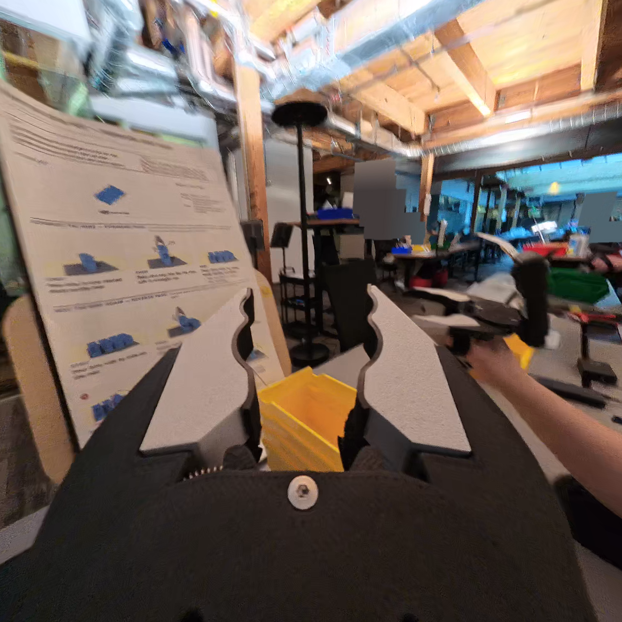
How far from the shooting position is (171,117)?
333.7 cm

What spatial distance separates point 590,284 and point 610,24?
424.0 centimetres

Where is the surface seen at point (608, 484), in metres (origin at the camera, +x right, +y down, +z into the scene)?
(0.357, 0.209, 0.313)

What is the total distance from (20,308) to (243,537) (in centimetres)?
38.5

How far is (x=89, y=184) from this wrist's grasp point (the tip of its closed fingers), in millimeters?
370

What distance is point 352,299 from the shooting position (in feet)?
3.881

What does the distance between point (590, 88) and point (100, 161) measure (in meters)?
6.379

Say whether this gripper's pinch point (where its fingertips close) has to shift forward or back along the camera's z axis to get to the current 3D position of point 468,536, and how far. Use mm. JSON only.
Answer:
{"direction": "back", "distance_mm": 108}

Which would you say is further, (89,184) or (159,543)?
(89,184)

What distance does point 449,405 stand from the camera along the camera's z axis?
0.232 feet

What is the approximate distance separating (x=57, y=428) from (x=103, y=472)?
13.11 inches

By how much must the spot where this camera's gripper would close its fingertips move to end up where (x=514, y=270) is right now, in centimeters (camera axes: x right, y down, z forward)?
(25.9, -3.7, 17.7)

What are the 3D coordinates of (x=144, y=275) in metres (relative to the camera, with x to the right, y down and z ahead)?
(-0.229, -0.049, 0.361)

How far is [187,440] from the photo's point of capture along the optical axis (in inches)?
2.48

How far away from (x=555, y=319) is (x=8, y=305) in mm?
5700

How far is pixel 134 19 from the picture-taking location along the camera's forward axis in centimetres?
187.5

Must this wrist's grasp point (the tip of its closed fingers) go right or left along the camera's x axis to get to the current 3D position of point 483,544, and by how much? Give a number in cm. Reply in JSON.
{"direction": "right", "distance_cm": 2.9}

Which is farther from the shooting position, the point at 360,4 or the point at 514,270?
the point at 360,4

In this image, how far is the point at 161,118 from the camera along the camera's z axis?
3.264 meters

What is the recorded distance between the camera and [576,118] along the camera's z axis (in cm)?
409.7

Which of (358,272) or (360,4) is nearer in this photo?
(358,272)

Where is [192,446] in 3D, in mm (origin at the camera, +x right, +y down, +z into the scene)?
(-28, 32, 62)

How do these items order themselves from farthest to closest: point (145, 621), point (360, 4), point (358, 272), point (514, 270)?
point (360, 4) > point (358, 272) > point (514, 270) > point (145, 621)

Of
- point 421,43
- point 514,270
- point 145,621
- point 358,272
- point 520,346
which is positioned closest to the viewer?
point 145,621

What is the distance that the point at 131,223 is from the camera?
36.0 cm

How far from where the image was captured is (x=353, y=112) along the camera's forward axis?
4.712m

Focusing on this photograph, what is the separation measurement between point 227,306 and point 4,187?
355 mm
